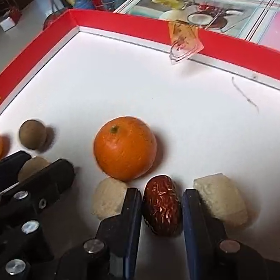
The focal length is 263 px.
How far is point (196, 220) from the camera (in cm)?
9.3
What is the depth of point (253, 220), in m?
0.115
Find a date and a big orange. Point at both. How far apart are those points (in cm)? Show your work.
Date: pixel (161, 210), depth ≈ 11.4 cm
Big orange: pixel (124, 153), depth ≈ 12.3 cm
Offset across the image ≈ 3.1 cm
Depth offset = 12.3 - 11.4 = 0.9 cm
Straight-line distance = √(offset across the image² + depth offset²) = √(3.1² + 0.9²) = 3.2 cm
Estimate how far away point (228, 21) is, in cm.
21.5
